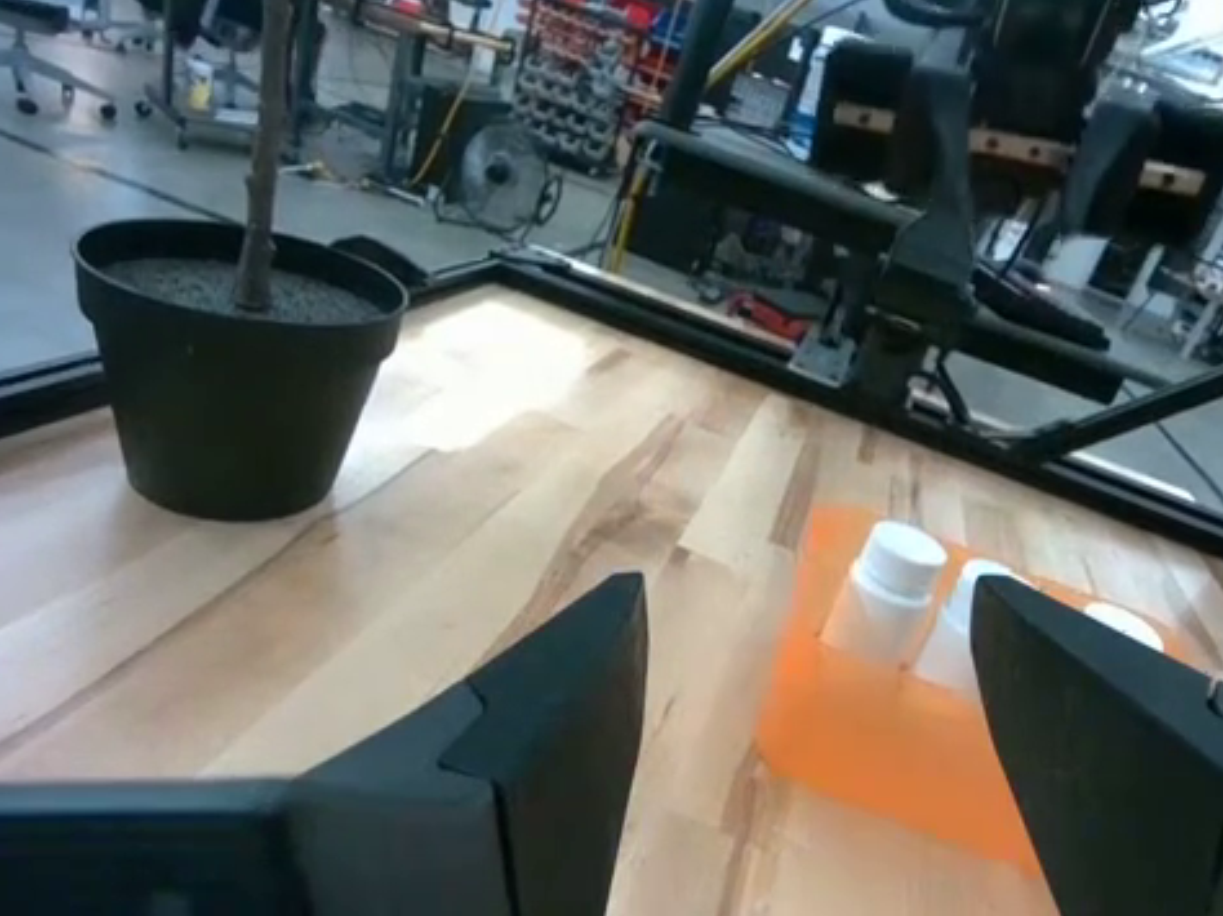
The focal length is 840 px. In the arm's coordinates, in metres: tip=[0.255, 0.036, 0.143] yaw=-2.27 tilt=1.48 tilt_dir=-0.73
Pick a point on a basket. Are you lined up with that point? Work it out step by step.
Basket: pixel (808, 728)
Spot straight below the gripper: below the image
Offset right in the image ≈ 0.063 m
Offset up in the image ≈ 0.144 m
Image right, in the arm's axes = (cos(yaw), sin(yaw)) = (cos(-2.27), sin(-2.27)) = (-0.644, -0.765)
Image up, in the arm's axes = (-sin(yaw), cos(yaw)) = (0.765, -0.644)
Move = offset right * image right + offset up * image up = 0.063 * (-0.644, -0.765) + 0.144 * (0.765, -0.644) = (0.070, -0.141) m
New position = tip + move = (0.255, 0.036) + (0.070, -0.141) = (0.325, -0.105) m
Length of the move = sqrt(0.070^2 + (-0.141)^2) = 0.157 m
Lined up (within 0.02 m)? 0.157 >= 0.02, so no
